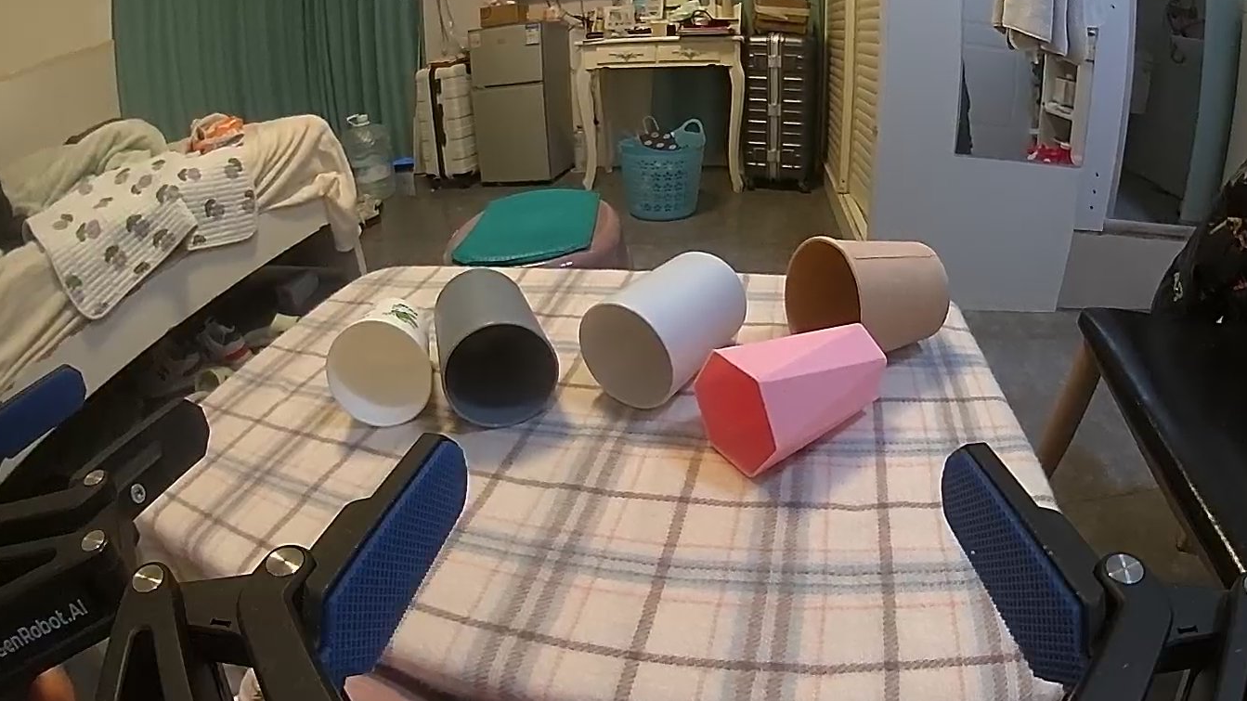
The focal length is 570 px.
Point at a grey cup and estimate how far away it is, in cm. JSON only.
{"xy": [491, 348], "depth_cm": 35.1}
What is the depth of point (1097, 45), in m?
1.16
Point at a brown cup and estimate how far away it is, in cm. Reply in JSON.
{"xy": [867, 292], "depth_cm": 33.2}
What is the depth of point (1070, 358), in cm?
125.7
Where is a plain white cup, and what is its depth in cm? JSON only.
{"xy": [662, 338], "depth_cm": 31.2}
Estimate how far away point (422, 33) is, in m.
2.90
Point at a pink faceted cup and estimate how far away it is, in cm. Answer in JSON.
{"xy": [787, 397], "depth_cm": 26.8}
